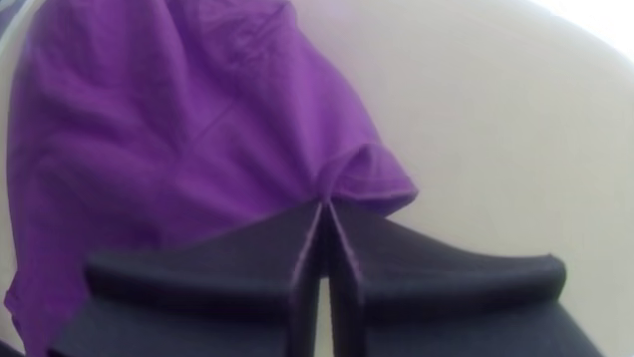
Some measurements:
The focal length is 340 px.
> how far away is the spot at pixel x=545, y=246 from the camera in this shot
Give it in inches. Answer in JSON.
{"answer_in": 7.2}
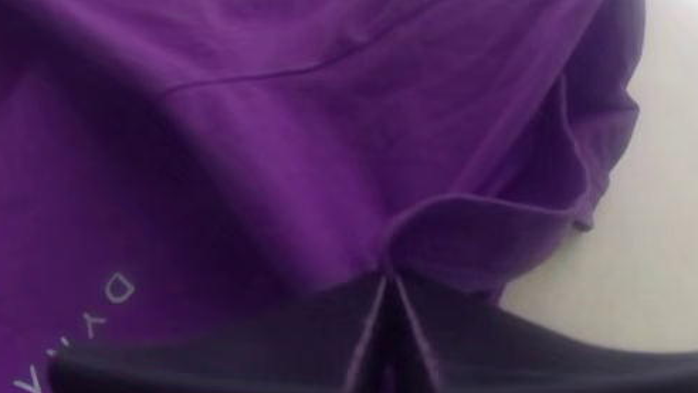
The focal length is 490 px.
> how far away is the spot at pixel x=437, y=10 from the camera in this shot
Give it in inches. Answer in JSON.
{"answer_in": 6.2}
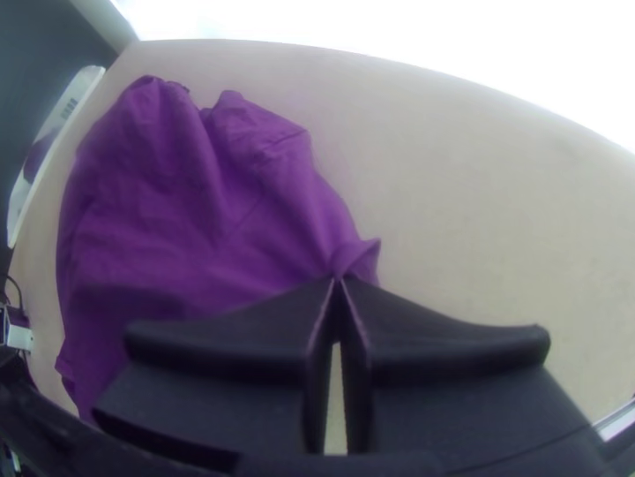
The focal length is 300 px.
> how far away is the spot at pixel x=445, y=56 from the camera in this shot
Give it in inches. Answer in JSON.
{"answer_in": 11.9}
